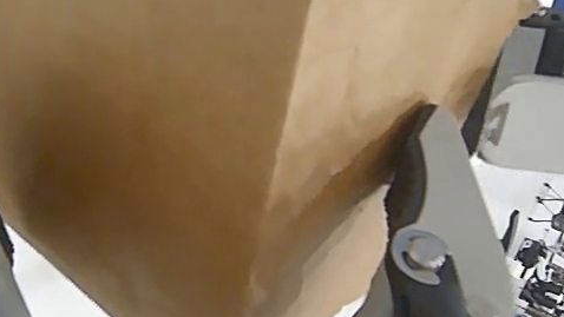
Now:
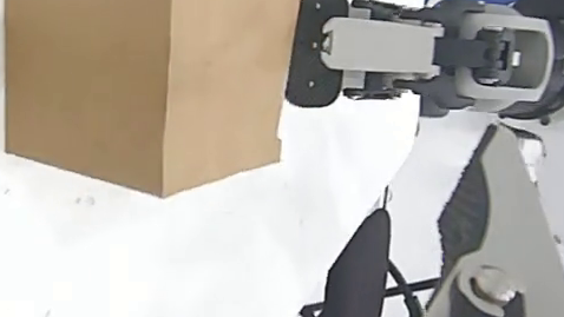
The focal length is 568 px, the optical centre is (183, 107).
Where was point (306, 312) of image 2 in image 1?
hidden
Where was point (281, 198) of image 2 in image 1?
hidden
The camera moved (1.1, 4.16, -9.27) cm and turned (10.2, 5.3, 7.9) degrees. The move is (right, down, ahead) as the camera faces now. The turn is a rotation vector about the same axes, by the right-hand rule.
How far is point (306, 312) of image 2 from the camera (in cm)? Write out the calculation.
Same point in image 1: hidden, so can't triangulate
Estimated depth ~ 152.4 cm
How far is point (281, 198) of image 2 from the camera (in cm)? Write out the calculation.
Same point in image 1: hidden, so can't triangulate
Estimated depth ~ 45.1 cm
